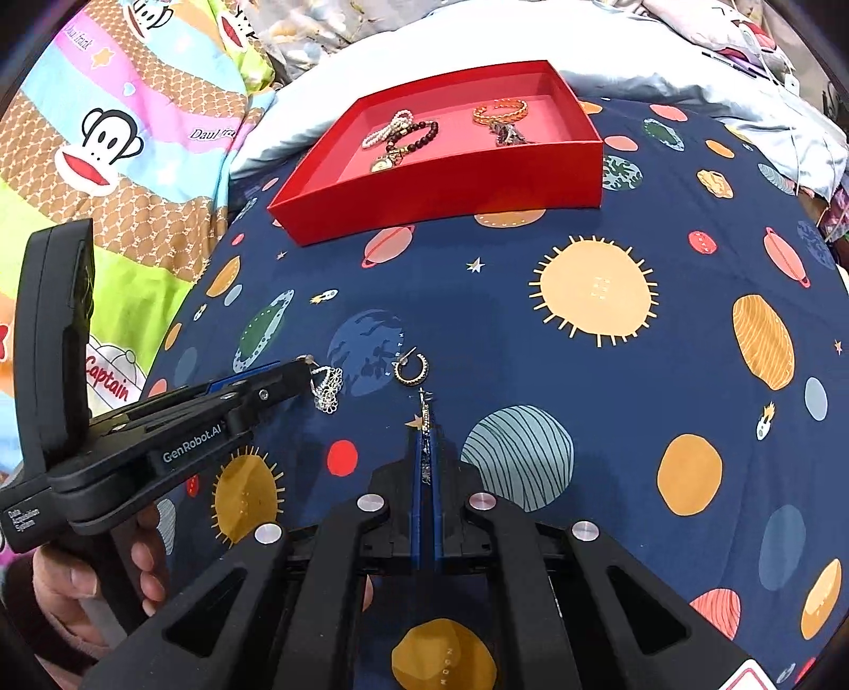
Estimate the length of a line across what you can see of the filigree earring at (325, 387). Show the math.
Actual size ≈ 2.7 cm
Edge pixels: (321, 411), (330, 366)
Size in pixels = √((330 - 321)² + (411 - 366)²) = 46 px
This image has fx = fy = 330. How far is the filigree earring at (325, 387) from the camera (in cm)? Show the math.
Depth = focal length · actual size / size in pixels = 330 · 2.7 / 46 = 19.4 cm
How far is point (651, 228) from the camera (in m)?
0.157
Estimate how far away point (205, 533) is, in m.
0.164
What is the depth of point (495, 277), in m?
0.177
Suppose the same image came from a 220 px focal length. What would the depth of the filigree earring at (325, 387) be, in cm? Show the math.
Depth = focal length · actual size / size in pixels = 220 · 2.7 / 46 = 12.9 cm
